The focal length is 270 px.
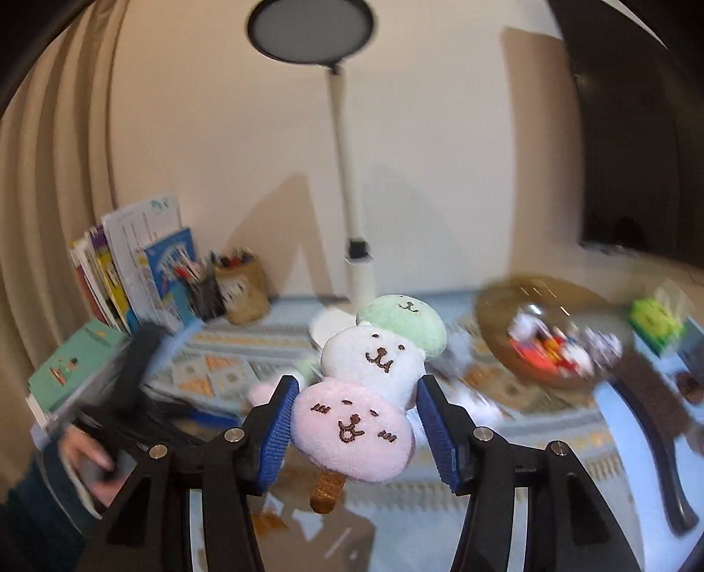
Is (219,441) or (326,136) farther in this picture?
(326,136)

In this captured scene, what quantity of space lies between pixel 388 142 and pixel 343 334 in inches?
15.03

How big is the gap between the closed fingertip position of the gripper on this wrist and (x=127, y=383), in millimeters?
161

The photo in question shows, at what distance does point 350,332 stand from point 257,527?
21.7cm

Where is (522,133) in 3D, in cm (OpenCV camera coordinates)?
(28.1, -29.6, 31.7)

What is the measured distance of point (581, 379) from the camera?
212mm

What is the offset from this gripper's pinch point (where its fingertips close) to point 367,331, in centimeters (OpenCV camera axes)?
(0.5, -2.6, 1.0)

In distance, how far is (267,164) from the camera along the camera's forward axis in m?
0.434

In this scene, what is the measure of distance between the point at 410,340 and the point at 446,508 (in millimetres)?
174

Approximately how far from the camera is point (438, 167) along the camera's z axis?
15.26 inches

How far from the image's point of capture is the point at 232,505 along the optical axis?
48 millimetres

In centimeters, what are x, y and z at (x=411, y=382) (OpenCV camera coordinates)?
(2.7, 3.4, 12.4)

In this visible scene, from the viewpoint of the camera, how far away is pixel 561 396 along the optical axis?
0.267m

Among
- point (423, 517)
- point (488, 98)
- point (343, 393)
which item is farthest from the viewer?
point (488, 98)

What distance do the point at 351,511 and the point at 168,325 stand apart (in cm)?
51.7

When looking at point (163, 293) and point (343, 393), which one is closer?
point (343, 393)

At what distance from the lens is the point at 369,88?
33.6cm

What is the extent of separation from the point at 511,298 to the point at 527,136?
0.944 ft

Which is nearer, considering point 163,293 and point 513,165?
point 513,165

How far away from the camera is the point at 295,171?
1.425 ft

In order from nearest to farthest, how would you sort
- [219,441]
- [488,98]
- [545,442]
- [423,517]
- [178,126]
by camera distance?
[219,441], [423,517], [545,442], [488,98], [178,126]

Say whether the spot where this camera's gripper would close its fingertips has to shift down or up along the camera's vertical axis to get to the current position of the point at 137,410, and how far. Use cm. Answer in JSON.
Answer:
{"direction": "down", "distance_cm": 3.5}

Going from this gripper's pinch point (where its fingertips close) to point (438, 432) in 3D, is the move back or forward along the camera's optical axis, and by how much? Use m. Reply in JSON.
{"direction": "back", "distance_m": 0.042}

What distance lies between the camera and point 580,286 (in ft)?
1.165

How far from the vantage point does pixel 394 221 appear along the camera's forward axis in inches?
17.76

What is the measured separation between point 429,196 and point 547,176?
228mm

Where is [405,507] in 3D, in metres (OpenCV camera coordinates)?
(0.046, 0.179, 0.196)
